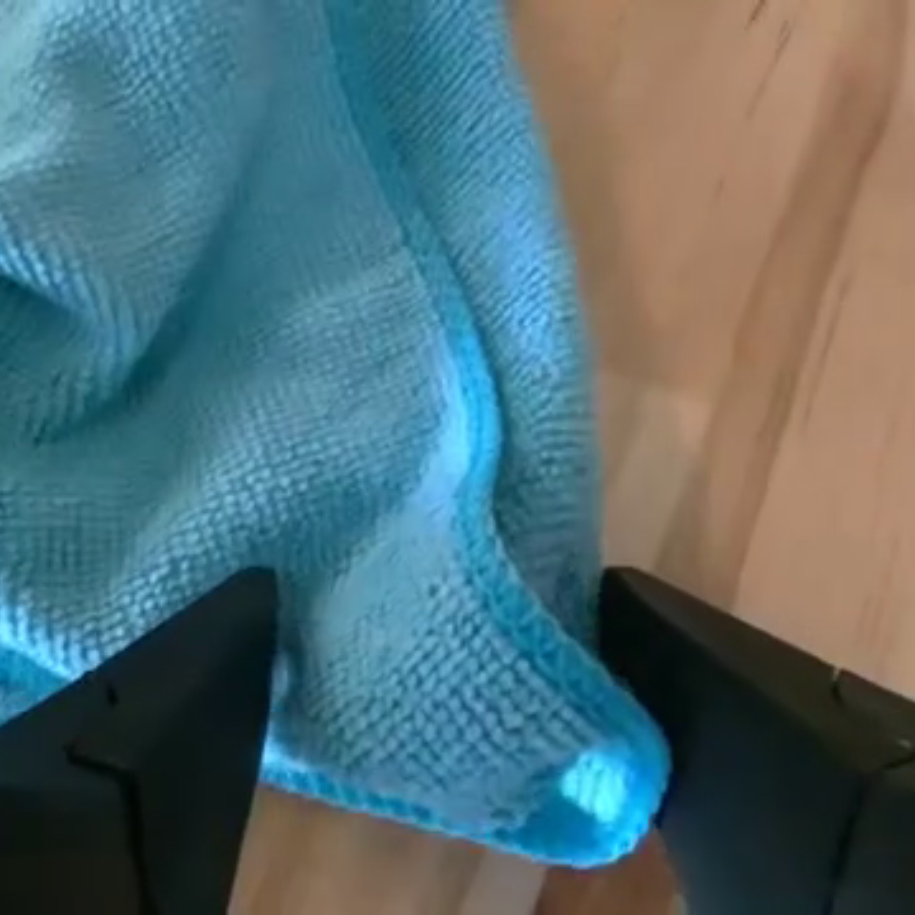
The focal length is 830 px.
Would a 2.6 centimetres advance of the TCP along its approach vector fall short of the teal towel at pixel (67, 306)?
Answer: no
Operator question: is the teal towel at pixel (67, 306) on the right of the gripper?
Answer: no
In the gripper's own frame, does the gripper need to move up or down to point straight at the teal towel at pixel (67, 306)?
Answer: up
